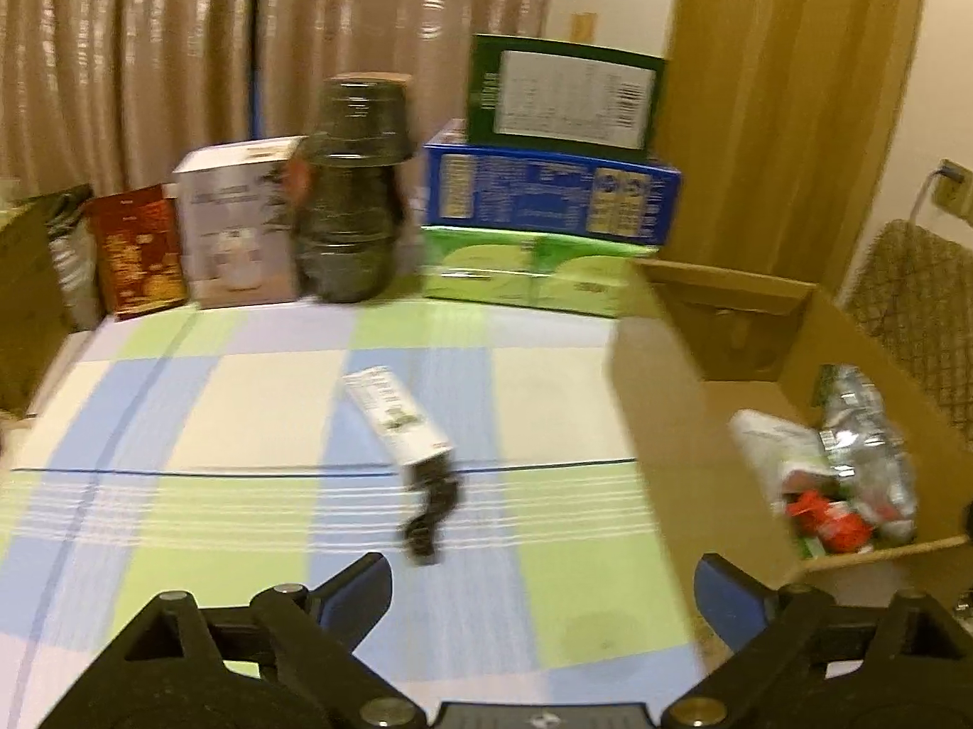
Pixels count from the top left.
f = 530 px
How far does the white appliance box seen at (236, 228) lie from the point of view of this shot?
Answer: Approx. 47.6 centimetres.
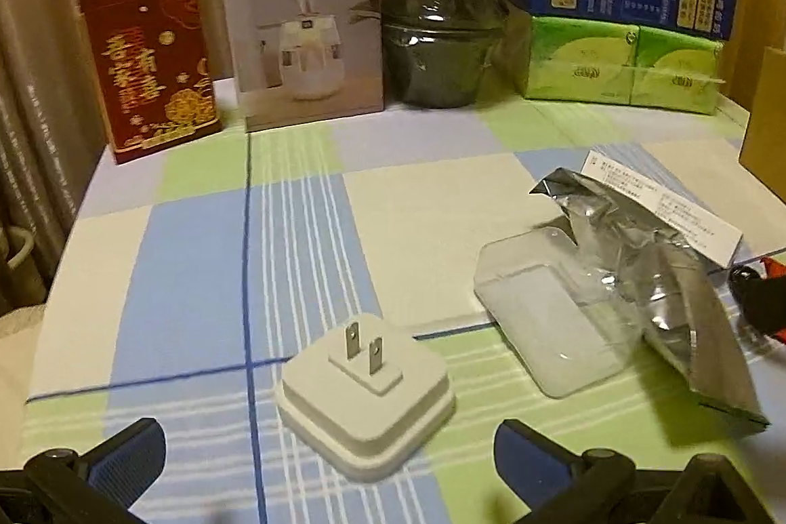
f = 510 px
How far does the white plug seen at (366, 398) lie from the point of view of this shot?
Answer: Approx. 19.1 centimetres.
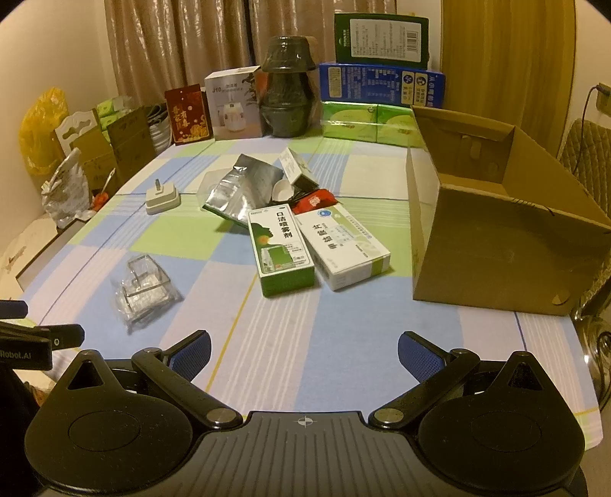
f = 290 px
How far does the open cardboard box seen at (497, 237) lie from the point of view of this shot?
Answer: Approx. 19.7 centimetres.
